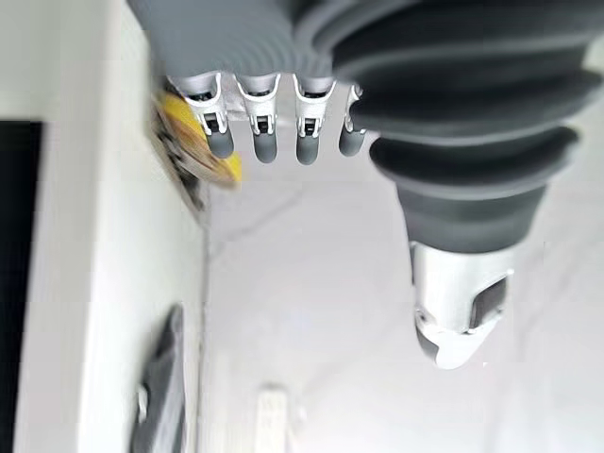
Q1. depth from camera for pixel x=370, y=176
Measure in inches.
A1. About 29.8 in.

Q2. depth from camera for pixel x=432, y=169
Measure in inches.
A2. About 2.5 in.

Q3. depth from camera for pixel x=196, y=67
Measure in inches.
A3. About 3.4 in.

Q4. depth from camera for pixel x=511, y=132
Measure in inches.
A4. About 2.0 in.

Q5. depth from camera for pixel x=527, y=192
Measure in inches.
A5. About 2.8 in.

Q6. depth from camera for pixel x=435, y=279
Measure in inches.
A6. About 4.9 in.

